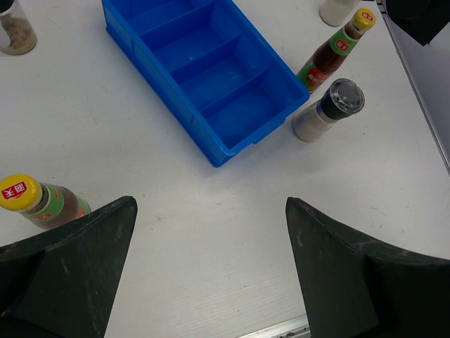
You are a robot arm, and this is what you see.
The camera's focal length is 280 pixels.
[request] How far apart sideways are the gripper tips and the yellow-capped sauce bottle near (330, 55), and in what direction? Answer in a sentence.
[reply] The sideways correction needed to align the end effector with the yellow-capped sauce bottle near (330, 55) is 19.4 centimetres to the right.
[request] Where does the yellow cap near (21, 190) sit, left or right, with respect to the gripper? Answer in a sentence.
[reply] To line up with the yellow cap near (21, 190), the gripper must shift left.
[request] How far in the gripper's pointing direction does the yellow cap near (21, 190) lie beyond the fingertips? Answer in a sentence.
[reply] The forward distance from the fingertips along the gripper's pointing direction to the yellow cap near (21, 190) is 5.6 centimetres.
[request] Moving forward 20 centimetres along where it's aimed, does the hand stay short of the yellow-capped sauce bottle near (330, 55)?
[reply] yes
